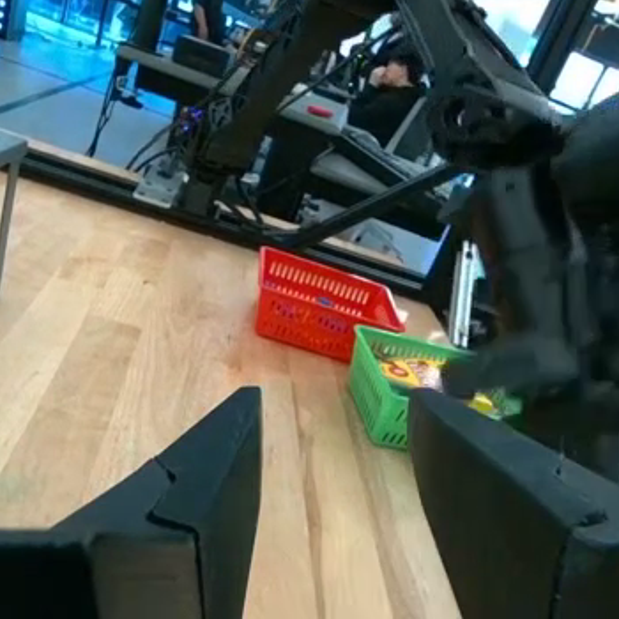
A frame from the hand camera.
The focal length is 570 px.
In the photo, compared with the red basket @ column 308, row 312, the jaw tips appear lower.
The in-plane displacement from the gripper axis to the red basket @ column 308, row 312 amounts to 0.012 m right and 0.140 m down.
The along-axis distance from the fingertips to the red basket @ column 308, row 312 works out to 0.424 m.
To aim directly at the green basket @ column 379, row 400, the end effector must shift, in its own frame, down.
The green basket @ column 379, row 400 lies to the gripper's right.
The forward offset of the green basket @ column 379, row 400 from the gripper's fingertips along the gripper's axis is 0.321 m.
